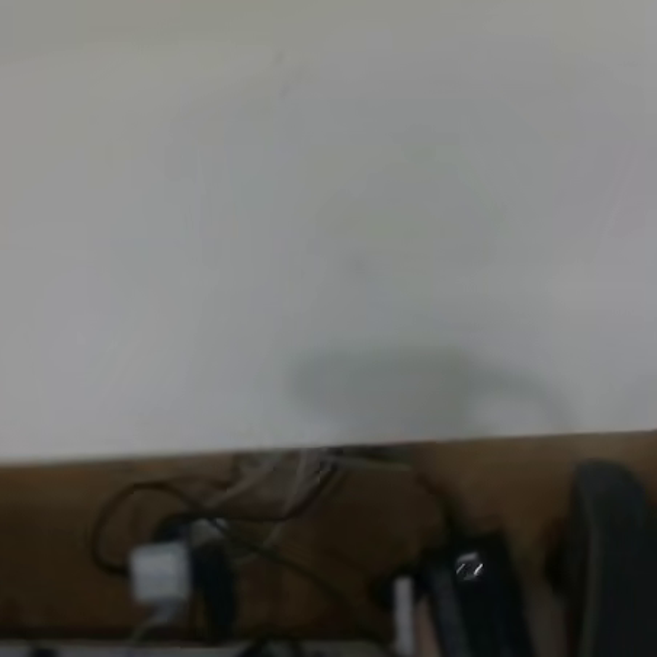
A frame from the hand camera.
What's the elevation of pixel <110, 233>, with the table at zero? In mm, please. 0
